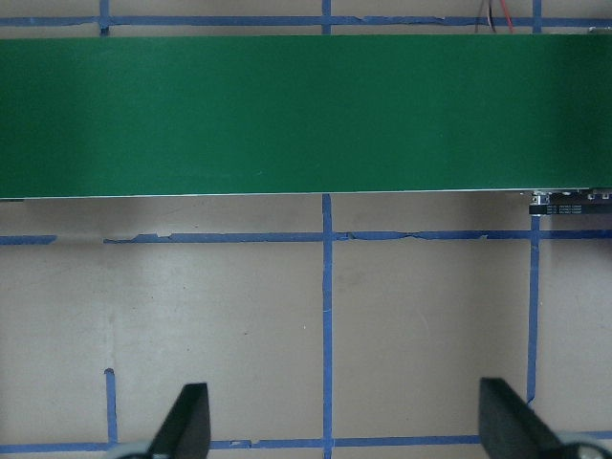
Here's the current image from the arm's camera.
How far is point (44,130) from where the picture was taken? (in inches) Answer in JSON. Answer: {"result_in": 16.4}
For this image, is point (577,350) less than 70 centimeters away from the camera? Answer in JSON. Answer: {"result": true}
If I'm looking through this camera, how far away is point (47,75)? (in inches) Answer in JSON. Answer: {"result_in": 16.3}
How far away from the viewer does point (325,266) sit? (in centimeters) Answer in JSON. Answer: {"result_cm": 50.3}
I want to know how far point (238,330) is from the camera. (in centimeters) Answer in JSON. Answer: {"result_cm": 50.5}
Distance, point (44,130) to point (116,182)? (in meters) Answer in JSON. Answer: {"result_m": 0.082}
